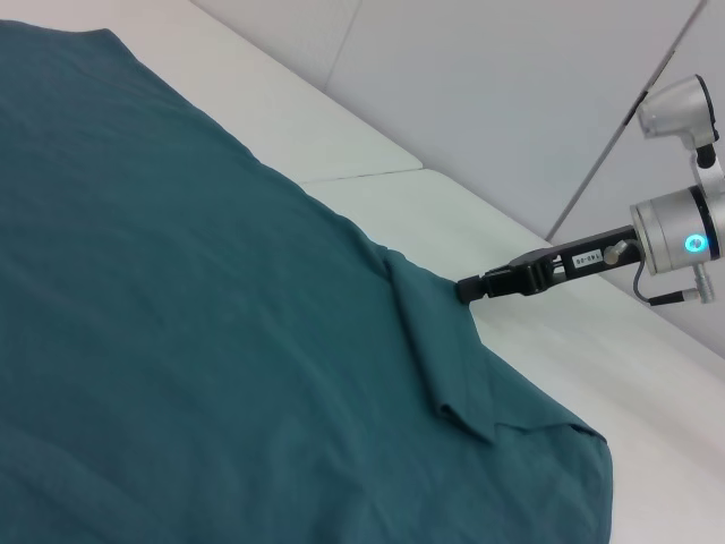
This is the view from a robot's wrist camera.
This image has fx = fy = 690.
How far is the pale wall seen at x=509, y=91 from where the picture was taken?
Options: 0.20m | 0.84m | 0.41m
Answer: 0.84m
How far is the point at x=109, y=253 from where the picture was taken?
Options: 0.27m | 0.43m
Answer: 0.43m
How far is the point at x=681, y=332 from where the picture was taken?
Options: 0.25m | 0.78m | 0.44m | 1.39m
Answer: 0.78m
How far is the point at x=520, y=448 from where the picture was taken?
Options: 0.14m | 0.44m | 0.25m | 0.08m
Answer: 0.44m
